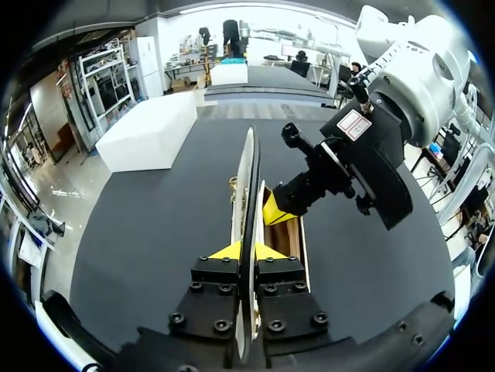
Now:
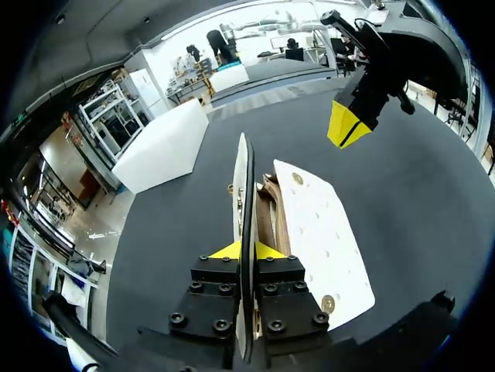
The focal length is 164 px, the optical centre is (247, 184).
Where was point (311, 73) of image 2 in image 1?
[308, 95]
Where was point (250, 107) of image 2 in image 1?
[239, 115]
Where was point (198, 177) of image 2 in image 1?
[177, 175]
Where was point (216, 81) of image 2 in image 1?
[216, 75]
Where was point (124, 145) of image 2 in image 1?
[108, 108]
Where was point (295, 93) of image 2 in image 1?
[285, 113]
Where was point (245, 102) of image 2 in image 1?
[237, 108]
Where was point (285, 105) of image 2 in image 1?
[273, 123]
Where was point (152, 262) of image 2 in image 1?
[122, 246]
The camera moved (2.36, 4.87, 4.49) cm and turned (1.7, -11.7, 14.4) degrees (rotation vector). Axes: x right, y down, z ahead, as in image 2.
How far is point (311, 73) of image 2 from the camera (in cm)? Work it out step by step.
In image 1: (308, 95)
Lens distortion: too large to triangulate
Depth ~ 95.5 cm
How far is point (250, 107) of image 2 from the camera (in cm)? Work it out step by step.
In image 1: (239, 115)
Lens distortion: too large to triangulate
Depth ~ 72.4 cm
